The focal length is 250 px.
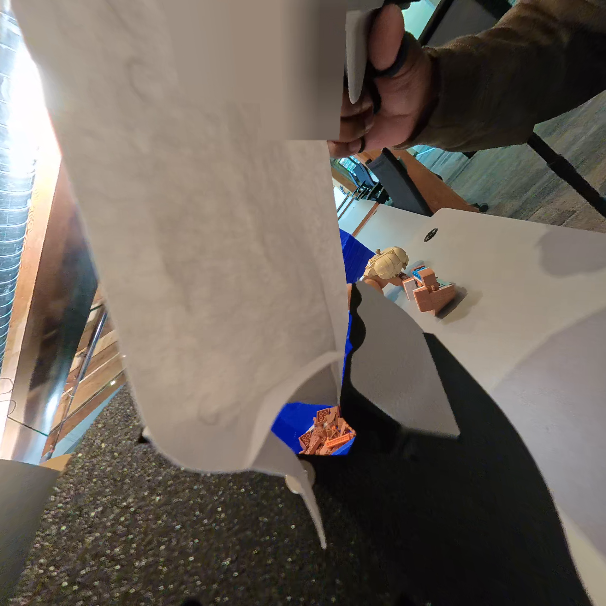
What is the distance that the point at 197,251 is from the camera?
4.7 cm

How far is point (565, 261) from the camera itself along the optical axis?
244mm

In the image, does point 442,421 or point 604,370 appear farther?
point 604,370

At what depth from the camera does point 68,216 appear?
226.7 centimetres

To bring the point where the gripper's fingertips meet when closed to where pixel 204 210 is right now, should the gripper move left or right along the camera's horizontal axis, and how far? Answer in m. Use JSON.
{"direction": "left", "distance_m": 0.017}

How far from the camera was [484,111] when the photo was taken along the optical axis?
26.1cm

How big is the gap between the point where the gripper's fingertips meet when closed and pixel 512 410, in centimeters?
20.8

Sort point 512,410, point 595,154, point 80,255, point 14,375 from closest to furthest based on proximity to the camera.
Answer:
1. point 512,410
2. point 595,154
3. point 80,255
4. point 14,375

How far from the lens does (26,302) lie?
2.454 meters

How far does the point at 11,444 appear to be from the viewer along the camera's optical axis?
11.618 feet

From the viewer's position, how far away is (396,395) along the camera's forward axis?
7.0cm

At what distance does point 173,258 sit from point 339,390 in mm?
87

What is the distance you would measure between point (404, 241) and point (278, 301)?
0.932 m

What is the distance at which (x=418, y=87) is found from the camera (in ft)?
0.716

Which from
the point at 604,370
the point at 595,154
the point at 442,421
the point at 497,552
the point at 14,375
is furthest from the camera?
the point at 14,375

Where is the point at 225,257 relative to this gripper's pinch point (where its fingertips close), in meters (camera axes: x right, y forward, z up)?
(-0.015, -0.093, 0.000)

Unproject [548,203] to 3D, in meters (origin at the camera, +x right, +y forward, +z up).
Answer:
(1.442, 1.494, 0.585)

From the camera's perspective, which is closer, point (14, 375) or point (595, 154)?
point (595, 154)

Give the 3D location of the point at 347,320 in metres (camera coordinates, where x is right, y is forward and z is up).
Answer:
(0.018, 0.105, -0.007)

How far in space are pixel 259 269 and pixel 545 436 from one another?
24.2cm

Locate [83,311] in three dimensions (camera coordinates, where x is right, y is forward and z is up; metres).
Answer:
(-2.214, 2.568, -0.091)

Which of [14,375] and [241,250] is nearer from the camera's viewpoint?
[241,250]

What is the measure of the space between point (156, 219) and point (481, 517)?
0.076 meters

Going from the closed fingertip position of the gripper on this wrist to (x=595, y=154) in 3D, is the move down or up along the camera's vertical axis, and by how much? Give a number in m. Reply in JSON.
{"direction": "up", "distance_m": 0.811}

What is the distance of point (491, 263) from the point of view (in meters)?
0.330

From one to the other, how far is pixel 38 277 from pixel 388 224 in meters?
3.141

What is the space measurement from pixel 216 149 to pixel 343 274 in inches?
2.70
